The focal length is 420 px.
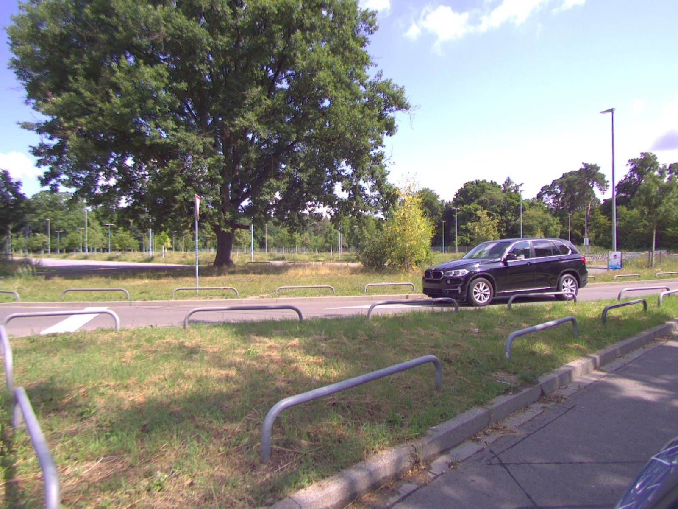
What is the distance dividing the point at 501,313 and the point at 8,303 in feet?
40.7

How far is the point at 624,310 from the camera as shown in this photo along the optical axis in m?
8.07

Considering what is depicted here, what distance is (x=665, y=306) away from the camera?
870cm

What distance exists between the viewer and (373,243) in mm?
22363

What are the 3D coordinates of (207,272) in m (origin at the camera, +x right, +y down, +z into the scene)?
(-6.85, 0.90, 21.75)

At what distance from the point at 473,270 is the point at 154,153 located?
17221 mm

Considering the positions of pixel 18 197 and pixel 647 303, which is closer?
pixel 647 303

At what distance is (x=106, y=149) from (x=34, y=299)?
28.0ft

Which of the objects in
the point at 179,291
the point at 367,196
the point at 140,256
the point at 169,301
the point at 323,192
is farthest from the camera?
the point at 140,256

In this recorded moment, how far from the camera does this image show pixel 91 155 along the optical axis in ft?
54.2

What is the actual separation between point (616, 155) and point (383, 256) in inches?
523

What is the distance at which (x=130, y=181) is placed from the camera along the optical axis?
88.5 ft

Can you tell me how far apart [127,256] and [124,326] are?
187 ft

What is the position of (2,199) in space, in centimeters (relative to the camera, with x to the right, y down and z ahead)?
(-2226, -348, 2720)

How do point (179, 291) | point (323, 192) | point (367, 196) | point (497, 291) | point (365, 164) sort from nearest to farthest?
point (497, 291), point (179, 291), point (323, 192), point (365, 164), point (367, 196)

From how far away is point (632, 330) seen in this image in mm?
6416

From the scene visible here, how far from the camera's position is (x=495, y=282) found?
1079 centimetres

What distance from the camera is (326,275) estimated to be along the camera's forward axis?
66.9 ft

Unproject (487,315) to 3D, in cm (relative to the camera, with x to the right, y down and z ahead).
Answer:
(258, 102, 739)

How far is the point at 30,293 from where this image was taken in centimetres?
1325

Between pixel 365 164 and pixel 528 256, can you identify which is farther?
pixel 365 164

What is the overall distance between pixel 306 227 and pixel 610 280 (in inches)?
539

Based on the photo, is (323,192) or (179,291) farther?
(323,192)
